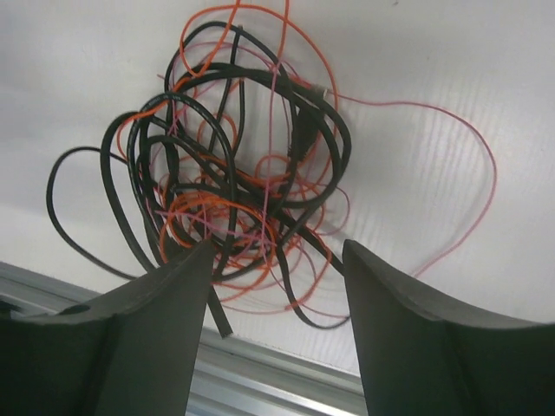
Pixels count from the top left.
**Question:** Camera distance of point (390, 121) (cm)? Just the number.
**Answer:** 20.8

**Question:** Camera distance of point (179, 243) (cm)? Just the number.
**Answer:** 24.4

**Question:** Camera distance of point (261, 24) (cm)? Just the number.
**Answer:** 21.2

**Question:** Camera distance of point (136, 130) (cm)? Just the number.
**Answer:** 22.1

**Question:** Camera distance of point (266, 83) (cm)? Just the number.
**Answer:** 21.2

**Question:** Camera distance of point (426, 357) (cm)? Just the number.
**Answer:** 6.6

